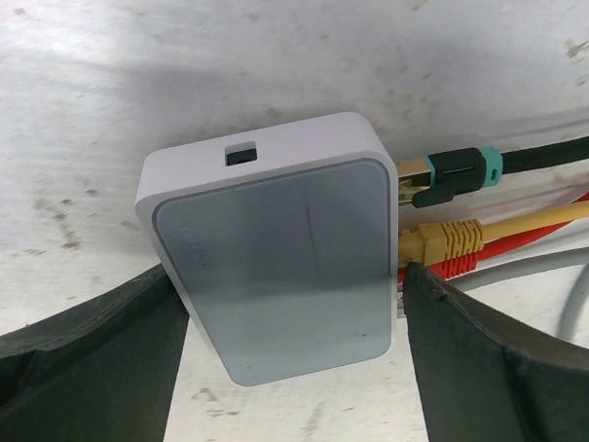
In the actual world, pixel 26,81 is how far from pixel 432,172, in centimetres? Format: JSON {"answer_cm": 11.4}
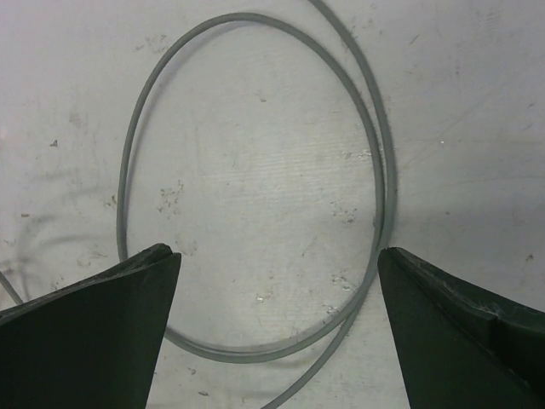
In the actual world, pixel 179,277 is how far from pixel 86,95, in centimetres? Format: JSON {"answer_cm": 20.6}
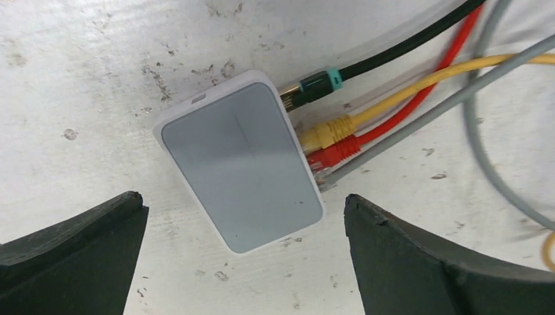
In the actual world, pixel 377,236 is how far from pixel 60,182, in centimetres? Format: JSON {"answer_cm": 19.1}
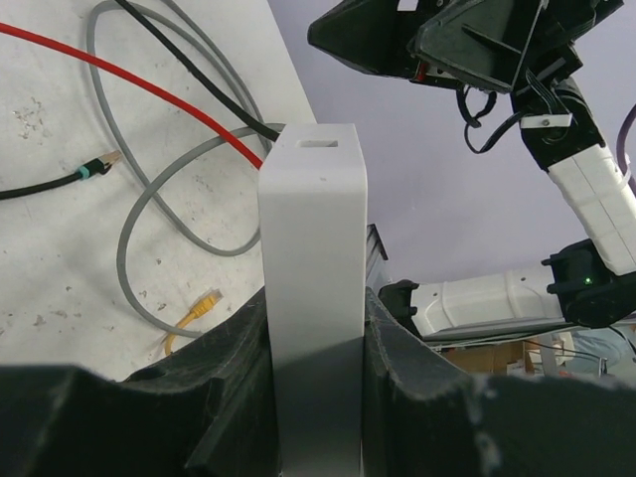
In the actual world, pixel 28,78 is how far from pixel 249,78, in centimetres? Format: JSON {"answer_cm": 33.8}
